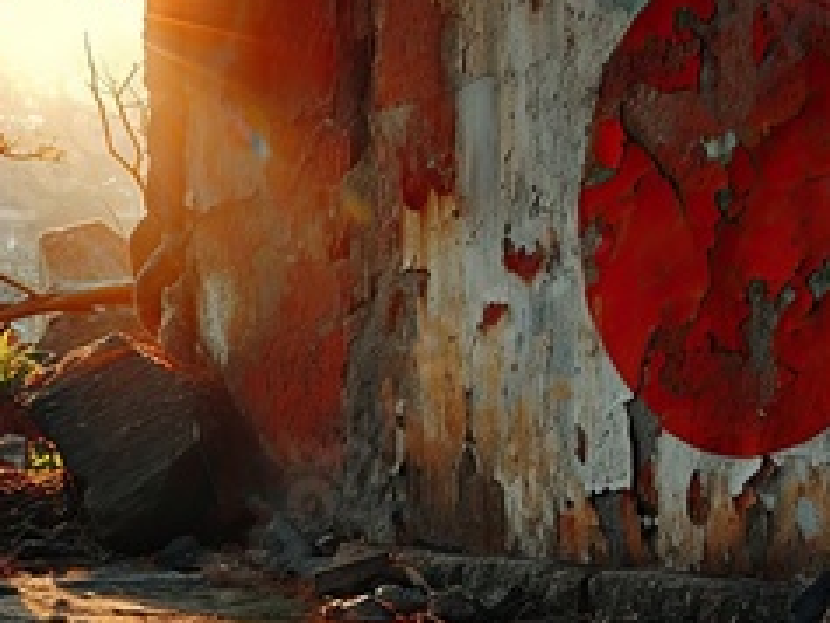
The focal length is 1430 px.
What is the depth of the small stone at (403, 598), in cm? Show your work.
Edges: (371, 594), (428, 603)
Actual size: about 14.2 cm
Apparent size = sqrt((428 - 371)^2 + (603 - 594)^2) = 58 px
Distance from the camera = focal length * actual size / apparent size = 1430 * 14.2 / 58 = 350.1 cm
